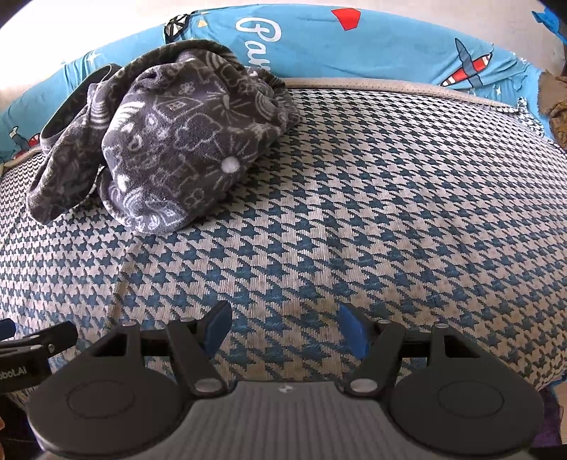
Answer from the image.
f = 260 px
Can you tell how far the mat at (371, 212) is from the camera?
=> 23.6 cm
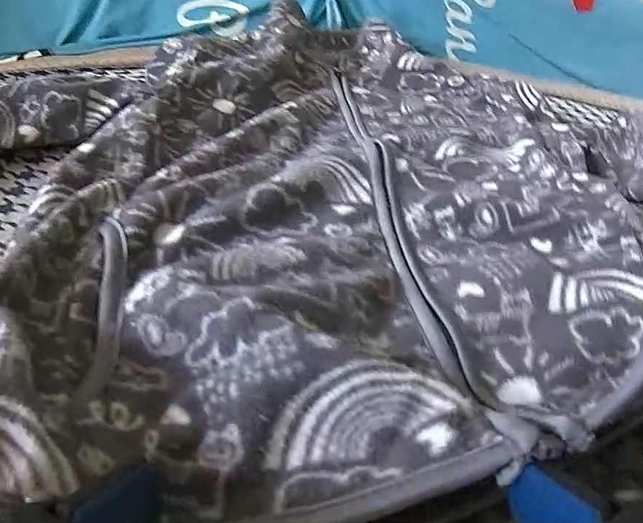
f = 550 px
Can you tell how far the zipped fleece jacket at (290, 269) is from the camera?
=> 23.1 cm
